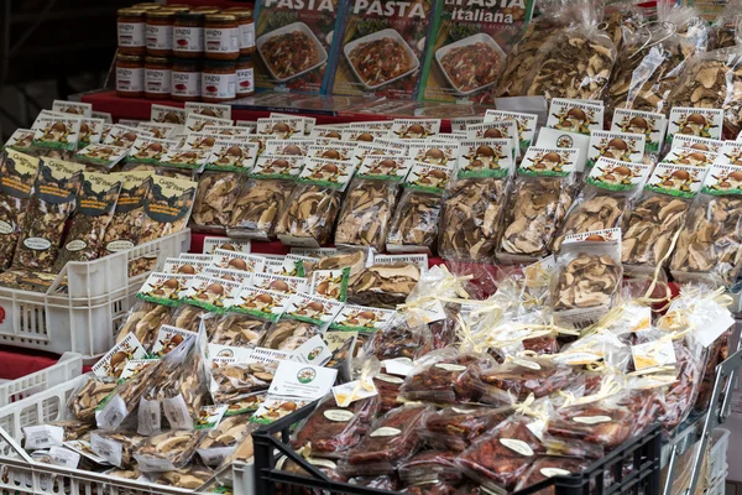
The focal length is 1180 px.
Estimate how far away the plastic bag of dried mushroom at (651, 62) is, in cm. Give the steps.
Edge pixels: (663, 20), (663, 113)
Actual size ≈ 26.2 cm
Size in pixels = 113 − 20 = 93 px
Depth = focal length × actual size / size in pixels = 1180 × 26.2 / 93 = 332.4 cm
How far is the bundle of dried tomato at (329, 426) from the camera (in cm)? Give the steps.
Edge pixels: (291, 445), (378, 396)
Actual size ≈ 18.4 cm
Size in pixels = √((378 − 291)² + (445 − 396)²) = 100 px
Depth = focal length × actual size / size in pixels = 1180 × 18.4 / 100 = 217.1 cm
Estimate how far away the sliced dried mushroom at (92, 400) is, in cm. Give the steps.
Edge pixels: (104, 378), (75, 419)
Actual size ≈ 11.3 cm
Size in pixels = √((104 − 75)² + (419 − 378)²) = 50 px
Depth = focal length × actual size / size in pixels = 1180 × 11.3 / 50 = 266.7 cm
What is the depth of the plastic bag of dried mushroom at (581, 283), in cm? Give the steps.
Edge pixels: (585, 231), (585, 326)
Actual size ≈ 21.1 cm
Size in pixels = 326 − 231 = 95 px
Depth = focal length × actual size / size in pixels = 1180 × 21.1 / 95 = 262.1 cm
